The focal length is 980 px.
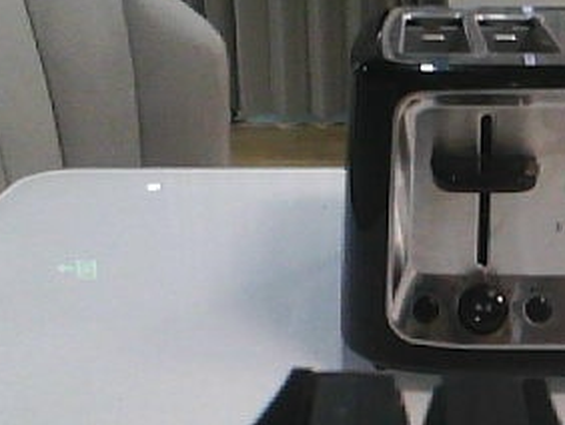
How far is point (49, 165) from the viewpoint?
160.1cm

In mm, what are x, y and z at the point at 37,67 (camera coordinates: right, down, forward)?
(-372, -223, 1587)

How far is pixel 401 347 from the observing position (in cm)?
52.3

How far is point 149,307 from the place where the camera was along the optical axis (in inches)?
25.84

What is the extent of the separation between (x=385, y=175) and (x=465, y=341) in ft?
0.326

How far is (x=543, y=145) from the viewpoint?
1.584ft

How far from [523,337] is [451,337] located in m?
0.038

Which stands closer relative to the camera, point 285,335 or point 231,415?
point 231,415

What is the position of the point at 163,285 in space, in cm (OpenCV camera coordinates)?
(-8.1, 5.0, 69.1)

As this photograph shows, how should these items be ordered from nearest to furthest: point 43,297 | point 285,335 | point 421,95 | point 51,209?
point 421,95
point 285,335
point 43,297
point 51,209

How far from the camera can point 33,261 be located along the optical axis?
29.22 inches

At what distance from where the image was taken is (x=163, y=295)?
67.3cm

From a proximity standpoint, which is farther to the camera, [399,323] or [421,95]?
[399,323]

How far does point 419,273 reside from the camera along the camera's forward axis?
0.517 meters

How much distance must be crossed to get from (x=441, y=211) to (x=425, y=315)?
0.190 ft

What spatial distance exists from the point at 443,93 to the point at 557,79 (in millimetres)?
57

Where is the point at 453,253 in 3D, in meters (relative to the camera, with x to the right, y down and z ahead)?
(0.090, 0.022, 0.510)

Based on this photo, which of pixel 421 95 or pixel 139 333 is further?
pixel 139 333

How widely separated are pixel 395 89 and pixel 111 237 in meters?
0.361

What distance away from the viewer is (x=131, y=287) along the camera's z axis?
27.17 inches

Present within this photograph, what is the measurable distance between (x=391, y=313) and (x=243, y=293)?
0.172m

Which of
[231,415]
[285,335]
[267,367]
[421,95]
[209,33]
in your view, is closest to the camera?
[421,95]

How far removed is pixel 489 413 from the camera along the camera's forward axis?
0.106m
